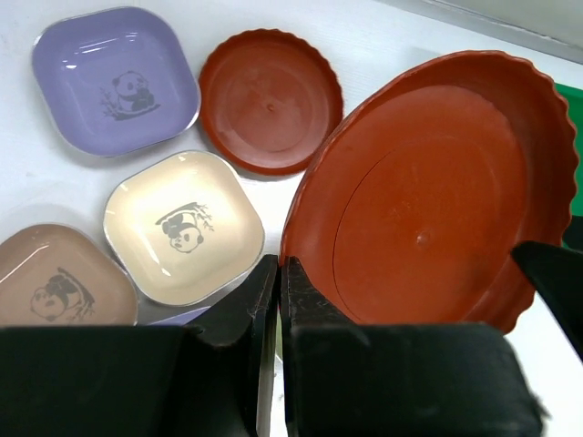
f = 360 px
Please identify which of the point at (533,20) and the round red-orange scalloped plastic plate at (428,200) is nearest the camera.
round red-orange scalloped plastic plate at (428,200)

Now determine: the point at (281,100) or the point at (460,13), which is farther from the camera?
point at (460,13)

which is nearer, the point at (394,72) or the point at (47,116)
point at (47,116)

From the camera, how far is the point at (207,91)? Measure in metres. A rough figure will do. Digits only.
0.40

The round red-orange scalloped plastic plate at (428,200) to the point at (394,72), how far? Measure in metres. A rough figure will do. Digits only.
0.36

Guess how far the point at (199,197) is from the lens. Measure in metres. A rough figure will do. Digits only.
0.40

